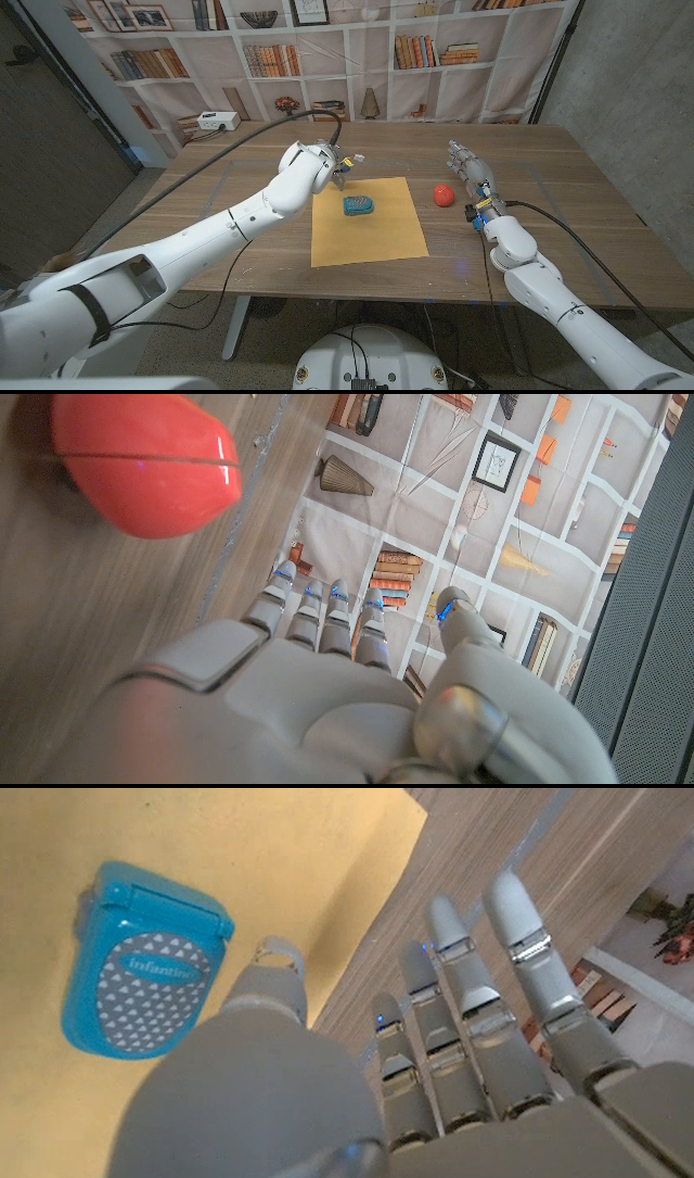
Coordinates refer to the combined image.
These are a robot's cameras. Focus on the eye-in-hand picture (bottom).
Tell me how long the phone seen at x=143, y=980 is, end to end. around 8.1 cm
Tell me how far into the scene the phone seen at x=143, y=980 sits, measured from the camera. around 15.8 cm
